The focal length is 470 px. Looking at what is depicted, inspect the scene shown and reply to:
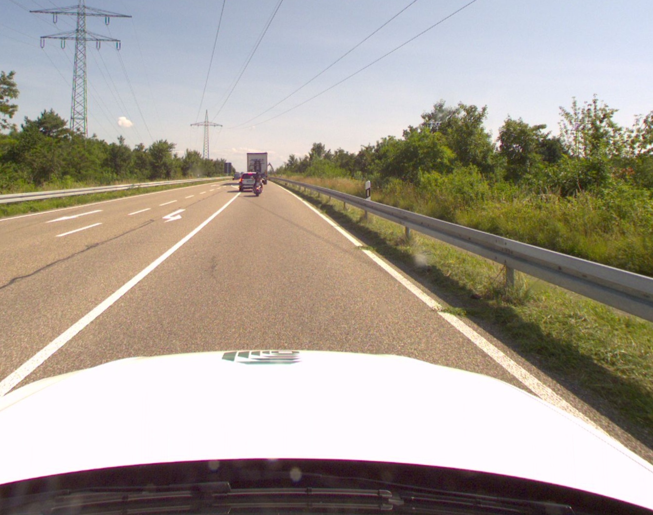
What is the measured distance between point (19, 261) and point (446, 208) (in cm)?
1347

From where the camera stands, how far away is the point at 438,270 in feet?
23.5

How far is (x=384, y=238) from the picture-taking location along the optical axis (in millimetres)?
10482

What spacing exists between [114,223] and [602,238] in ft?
39.8

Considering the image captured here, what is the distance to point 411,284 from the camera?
22.1ft

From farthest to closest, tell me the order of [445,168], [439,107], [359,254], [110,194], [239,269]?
[439,107] > [110,194] > [445,168] > [359,254] > [239,269]

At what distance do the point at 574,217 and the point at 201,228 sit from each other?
8.83 meters

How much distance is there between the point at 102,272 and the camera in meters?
7.10

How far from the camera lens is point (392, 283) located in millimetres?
6779

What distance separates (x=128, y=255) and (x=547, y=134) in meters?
20.4

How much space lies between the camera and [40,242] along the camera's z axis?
32.1ft

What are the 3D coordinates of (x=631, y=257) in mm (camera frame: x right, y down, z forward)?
(4805, -87, 8608)

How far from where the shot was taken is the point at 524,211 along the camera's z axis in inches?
488

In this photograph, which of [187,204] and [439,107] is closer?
[187,204]

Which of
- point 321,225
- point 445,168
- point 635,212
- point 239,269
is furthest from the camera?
point 445,168

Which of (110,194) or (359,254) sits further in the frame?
(110,194)

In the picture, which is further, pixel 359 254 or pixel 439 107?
pixel 439 107

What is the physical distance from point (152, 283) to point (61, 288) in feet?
3.88

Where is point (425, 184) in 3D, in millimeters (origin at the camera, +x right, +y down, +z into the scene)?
(4013, -3065, 20431)

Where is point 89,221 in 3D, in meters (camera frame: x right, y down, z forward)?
(-7.70, -1.09, 14.44)

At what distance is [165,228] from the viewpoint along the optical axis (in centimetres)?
1251

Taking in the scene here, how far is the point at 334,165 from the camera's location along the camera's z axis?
232 ft

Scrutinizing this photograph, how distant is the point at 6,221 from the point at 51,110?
69968 millimetres
